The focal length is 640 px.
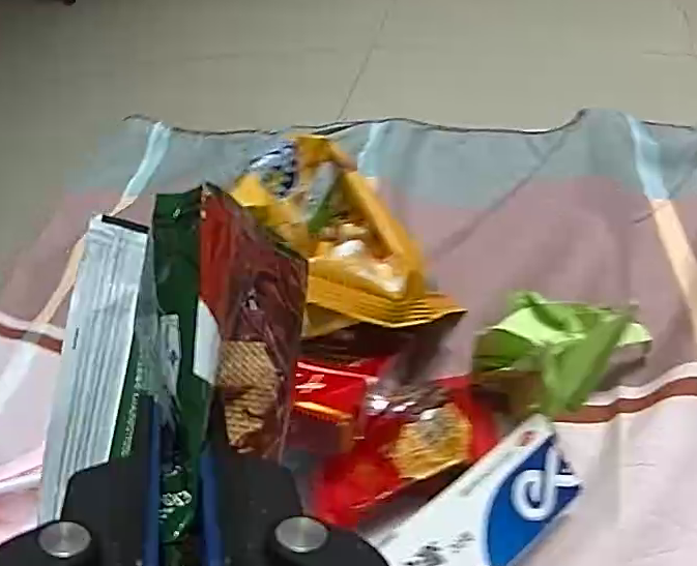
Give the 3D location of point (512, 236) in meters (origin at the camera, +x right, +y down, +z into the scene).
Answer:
(0.093, -0.025, 0.351)

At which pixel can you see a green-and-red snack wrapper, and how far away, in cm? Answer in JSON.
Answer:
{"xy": [192, 326], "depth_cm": 10.9}

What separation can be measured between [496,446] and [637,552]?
8.0cm

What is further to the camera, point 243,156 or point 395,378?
point 243,156

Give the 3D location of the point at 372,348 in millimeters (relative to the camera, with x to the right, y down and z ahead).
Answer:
(11, 29, 286)

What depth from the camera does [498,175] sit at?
1.303ft

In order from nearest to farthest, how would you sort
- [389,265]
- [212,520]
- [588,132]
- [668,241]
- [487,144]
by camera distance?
[212,520] < [389,265] < [668,241] < [588,132] < [487,144]

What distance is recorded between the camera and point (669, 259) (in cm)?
32.9

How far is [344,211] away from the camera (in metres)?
0.294

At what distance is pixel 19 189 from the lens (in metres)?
1.415

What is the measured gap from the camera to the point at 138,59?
5.721 feet

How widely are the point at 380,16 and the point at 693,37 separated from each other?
81.7 cm

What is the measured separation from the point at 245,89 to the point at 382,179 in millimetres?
1173

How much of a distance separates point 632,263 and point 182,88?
1436mm

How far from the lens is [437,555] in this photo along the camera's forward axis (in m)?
0.211

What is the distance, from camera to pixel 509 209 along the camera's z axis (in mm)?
365

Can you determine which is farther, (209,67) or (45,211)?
(209,67)

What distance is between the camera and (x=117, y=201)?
1.509 feet
